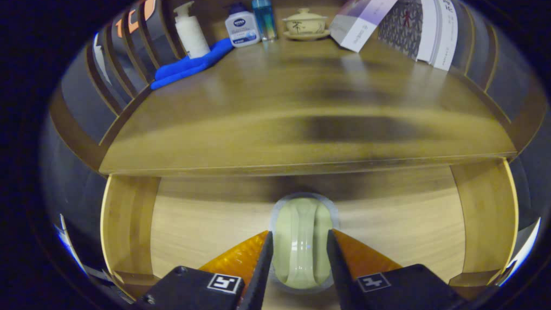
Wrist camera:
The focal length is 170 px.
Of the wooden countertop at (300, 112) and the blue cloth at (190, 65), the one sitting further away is the blue cloth.
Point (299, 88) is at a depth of 5.3 in.
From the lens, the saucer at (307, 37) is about 9.3 in away.
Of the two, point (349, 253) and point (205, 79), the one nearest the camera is point (349, 253).
